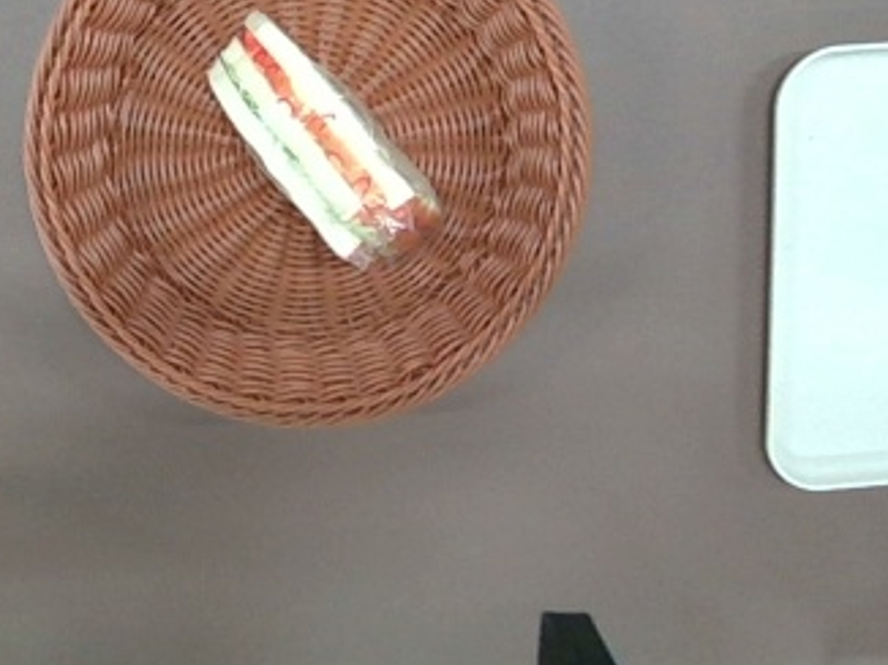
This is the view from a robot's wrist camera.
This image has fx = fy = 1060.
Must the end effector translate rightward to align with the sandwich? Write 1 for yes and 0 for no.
1
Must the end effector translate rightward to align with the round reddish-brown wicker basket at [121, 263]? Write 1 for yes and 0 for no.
0
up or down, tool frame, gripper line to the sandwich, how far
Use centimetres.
Up: 6.4 centimeters
